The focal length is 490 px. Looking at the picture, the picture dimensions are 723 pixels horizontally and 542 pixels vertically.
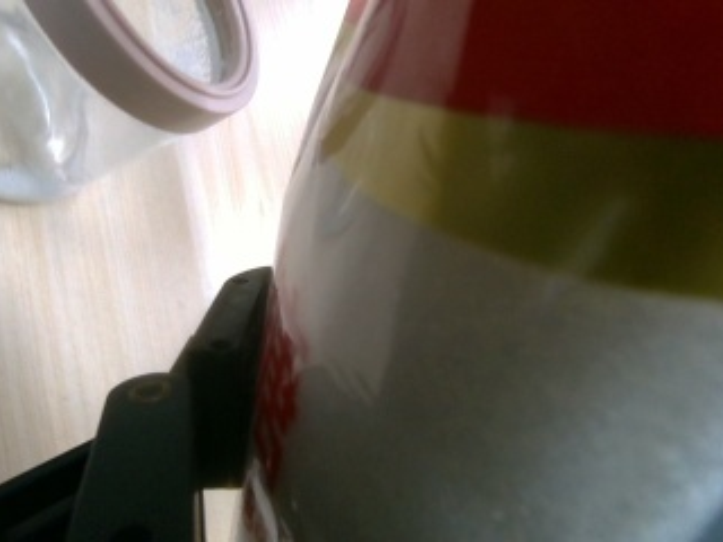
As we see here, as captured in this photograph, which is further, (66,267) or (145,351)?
(145,351)

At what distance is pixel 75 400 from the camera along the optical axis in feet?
0.577

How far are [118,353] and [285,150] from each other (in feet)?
0.711

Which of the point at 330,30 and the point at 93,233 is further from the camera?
the point at 330,30

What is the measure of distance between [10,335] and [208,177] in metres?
0.144

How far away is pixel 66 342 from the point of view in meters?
0.178

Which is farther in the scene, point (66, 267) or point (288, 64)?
point (288, 64)

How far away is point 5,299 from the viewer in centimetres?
16.2

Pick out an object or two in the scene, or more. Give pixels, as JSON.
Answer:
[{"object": "bag", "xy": [556, 296]}]

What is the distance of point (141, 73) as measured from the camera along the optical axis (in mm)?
117

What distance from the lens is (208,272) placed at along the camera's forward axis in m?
0.259

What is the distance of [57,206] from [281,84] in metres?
0.240

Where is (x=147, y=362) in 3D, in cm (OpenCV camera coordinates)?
(-9.4, 4.0, 21.0)

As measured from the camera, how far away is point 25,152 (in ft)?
0.588

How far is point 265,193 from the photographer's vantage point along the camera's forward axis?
0.328 meters

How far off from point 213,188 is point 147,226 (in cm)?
6.0

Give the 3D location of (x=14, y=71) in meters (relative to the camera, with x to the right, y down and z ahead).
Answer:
(-0.136, -0.078, 0.182)

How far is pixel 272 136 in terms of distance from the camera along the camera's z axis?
0.355 meters
